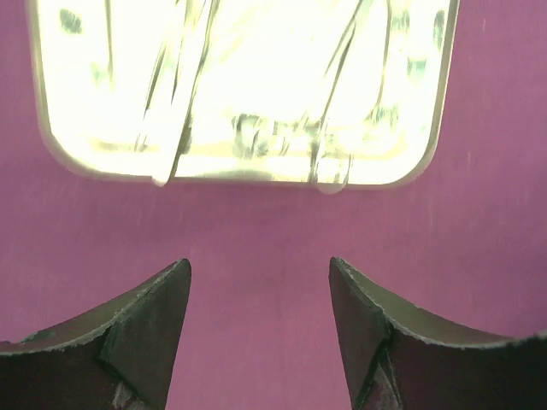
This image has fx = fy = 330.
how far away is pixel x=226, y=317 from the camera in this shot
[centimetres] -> 24.4 cm
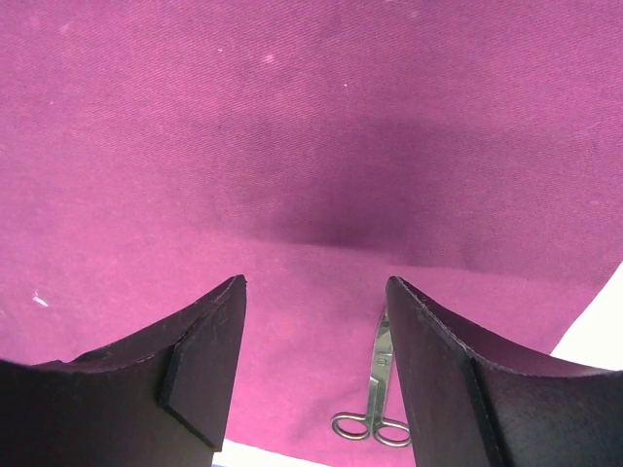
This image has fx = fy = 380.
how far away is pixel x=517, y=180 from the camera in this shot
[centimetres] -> 13.1 cm
